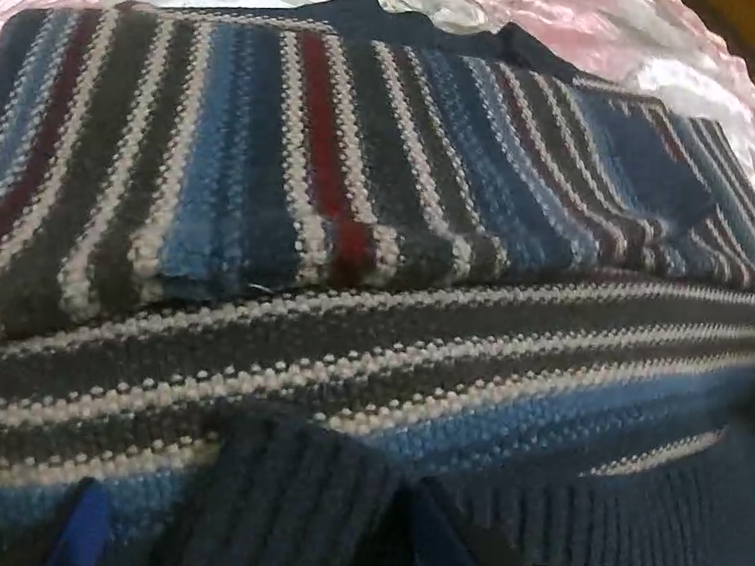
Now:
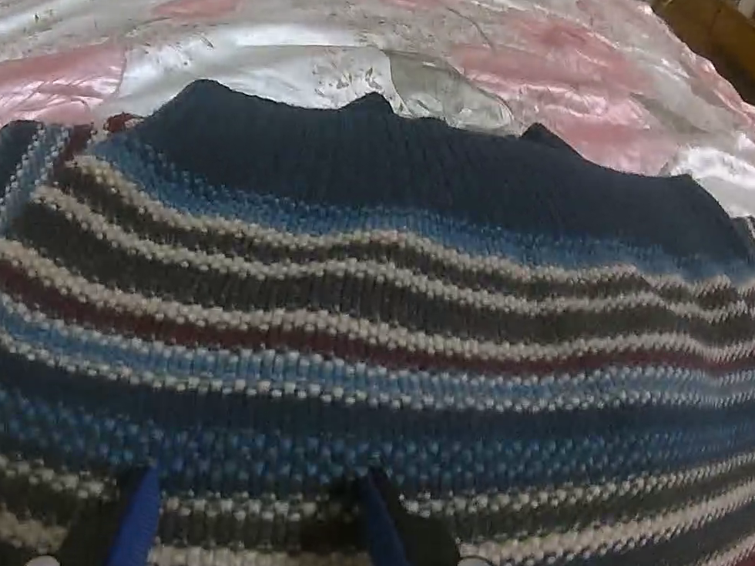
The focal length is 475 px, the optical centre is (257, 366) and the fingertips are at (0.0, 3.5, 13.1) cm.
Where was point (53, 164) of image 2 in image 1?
[69, 40]
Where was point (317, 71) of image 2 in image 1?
out of view
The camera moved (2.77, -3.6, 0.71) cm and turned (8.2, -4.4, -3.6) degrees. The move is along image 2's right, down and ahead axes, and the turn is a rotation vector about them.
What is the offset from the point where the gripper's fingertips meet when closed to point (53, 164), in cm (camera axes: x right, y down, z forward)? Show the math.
Match in image 1: (69, 40)
Lens distortion: too large to triangulate
Depth ≈ 18.3 cm
Right of the camera ≈ -9.0 cm
Down from the camera ≈ -9.0 cm
From the fingertips = (right, down, depth) - fingertips = (-9.0, -9.0, 18.3) - (0.0, 3.5, 13.1) = (-9.0, -12.5, 5.2) cm
Between the fingers? no
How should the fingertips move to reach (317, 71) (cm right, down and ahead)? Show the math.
Match in image 1: out of view, so can't triangulate
Depth ≈ 24.8 cm
Right of the camera ≈ 3.6 cm
Down from the camera ≈ -18.0 cm
From the fingertips = (right, down, depth) - fingertips = (3.6, -18.0, 24.8) - (0.0, 3.5, 13.1) = (3.6, -21.5, 11.7) cm
Between the fingers? no
